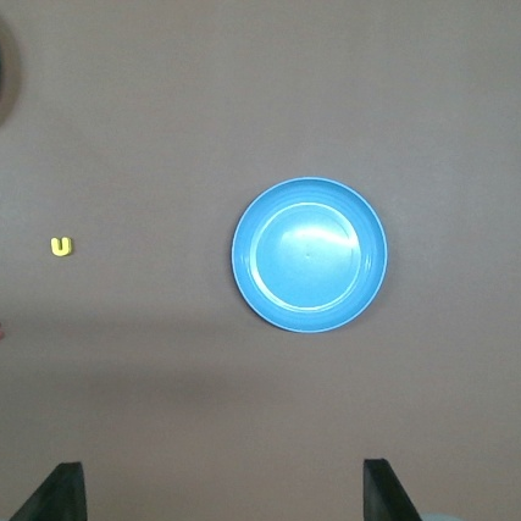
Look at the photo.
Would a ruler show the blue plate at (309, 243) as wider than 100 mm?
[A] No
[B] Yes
B
